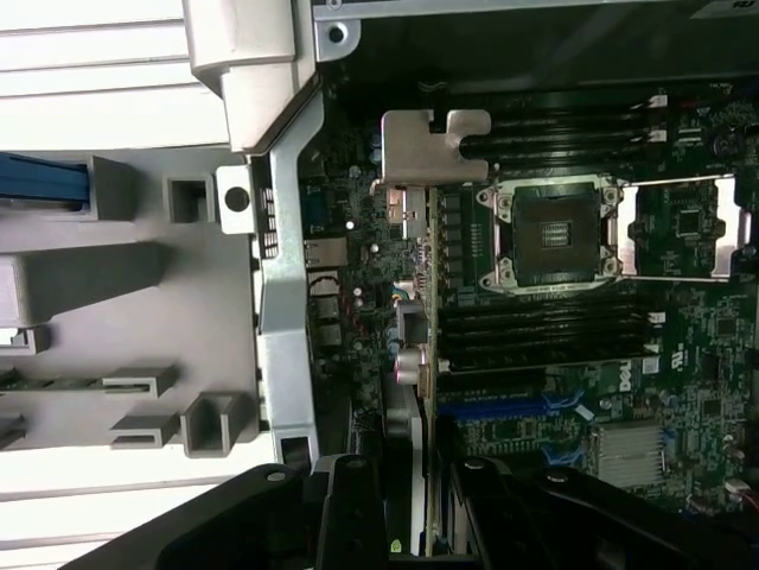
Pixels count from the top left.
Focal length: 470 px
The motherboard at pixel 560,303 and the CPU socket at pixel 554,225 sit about 53 millimetres from each other.
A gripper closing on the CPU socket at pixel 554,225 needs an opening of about 80 millimetres.
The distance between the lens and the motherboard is 314 millimetres.
